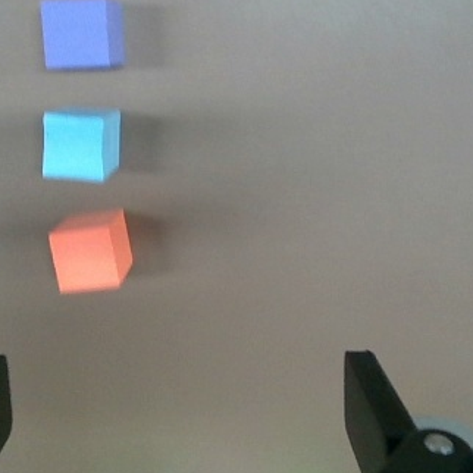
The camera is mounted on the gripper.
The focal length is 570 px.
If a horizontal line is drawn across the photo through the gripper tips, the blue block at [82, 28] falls above it.
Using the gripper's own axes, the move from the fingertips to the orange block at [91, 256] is 10.6 centimeters left, 8.4 centimeters down and 38.6 centimeters forward.
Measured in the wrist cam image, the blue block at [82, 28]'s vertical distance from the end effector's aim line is 13.2 centimeters up.
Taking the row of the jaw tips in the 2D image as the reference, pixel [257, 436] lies below it.
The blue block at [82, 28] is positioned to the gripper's left.
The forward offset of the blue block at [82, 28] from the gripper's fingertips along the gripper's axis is 36.1 centimeters.
